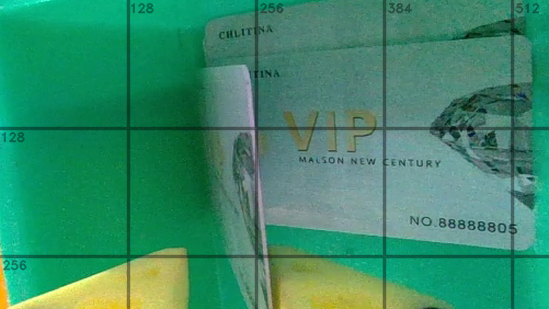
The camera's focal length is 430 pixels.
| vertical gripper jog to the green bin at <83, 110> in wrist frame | Up: 2.7 centimetres |
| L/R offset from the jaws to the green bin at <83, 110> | Left: 3.4 centimetres |
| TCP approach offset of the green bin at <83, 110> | 2.3 centimetres |
